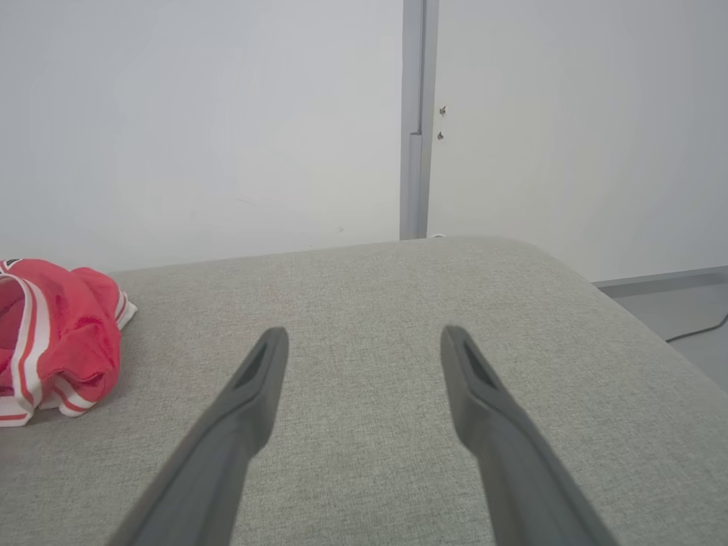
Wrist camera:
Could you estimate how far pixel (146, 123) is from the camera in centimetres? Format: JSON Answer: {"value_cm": 50.8}
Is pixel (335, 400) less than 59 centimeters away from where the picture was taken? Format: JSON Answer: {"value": true}
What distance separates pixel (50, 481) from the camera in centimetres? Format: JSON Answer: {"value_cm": 20.1}
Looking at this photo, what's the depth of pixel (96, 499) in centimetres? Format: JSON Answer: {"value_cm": 19.4}
